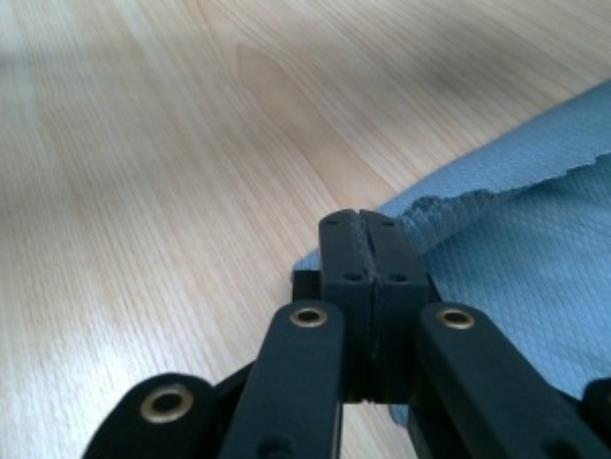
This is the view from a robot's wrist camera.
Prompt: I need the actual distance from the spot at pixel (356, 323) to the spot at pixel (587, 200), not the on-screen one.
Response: 5.6 in.

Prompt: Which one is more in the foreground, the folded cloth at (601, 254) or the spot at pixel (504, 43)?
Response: The folded cloth at (601, 254).

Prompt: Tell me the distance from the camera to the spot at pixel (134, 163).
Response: 7.4 in.

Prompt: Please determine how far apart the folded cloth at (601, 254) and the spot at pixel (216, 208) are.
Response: 5.7 in.

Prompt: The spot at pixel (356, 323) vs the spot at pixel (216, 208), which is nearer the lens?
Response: The spot at pixel (356, 323).

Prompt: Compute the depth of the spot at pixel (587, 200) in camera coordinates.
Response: 6.7 in.

